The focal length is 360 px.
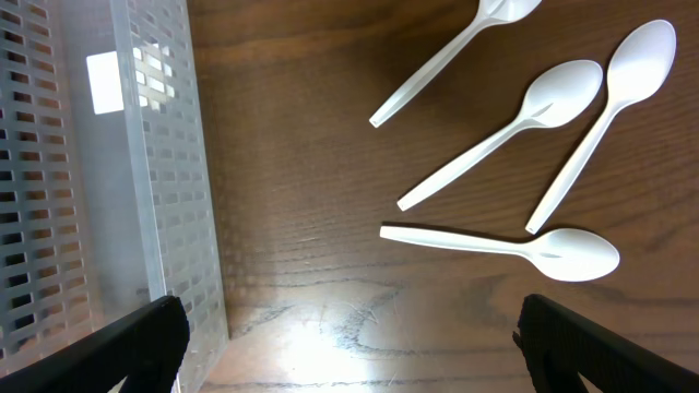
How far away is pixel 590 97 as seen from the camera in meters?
0.241

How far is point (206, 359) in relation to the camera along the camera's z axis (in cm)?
23.5

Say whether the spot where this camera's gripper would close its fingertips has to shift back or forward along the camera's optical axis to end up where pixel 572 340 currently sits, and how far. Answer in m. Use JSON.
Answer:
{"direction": "back", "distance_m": 0.022}

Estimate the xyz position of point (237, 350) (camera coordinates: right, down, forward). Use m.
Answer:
(-0.085, 0.122, 0.274)

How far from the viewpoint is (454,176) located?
25.2 centimetres

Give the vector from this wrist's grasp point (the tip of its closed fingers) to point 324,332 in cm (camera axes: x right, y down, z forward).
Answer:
(-1.6, 6.9, 17.3)

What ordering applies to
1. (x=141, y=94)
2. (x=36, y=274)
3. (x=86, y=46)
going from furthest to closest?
(x=86, y=46)
(x=36, y=274)
(x=141, y=94)

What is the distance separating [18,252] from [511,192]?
330mm

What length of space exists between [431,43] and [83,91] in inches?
10.43

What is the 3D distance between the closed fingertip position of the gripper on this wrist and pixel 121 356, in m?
0.051

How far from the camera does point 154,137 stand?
193mm

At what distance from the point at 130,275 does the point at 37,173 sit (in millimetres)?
96

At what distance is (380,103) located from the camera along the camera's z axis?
255mm

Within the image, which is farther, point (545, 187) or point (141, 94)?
point (545, 187)

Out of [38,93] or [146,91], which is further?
[38,93]

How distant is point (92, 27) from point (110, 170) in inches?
4.30

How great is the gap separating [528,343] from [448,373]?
0.645ft

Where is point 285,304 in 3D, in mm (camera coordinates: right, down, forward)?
(-46, 83, 269)

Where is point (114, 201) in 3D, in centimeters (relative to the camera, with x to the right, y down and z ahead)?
(-18.1, 0.5, 27.4)

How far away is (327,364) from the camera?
0.269m

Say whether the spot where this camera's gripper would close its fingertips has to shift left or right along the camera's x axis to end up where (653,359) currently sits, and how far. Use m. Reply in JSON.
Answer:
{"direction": "right", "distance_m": 0.053}

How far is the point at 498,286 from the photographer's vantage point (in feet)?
0.837

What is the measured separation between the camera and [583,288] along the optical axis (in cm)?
25.0

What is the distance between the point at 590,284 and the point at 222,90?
30.2cm

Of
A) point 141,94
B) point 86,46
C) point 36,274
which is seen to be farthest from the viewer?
point 86,46

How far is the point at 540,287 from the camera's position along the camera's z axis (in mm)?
253

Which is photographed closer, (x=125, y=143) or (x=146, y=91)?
(x=146, y=91)
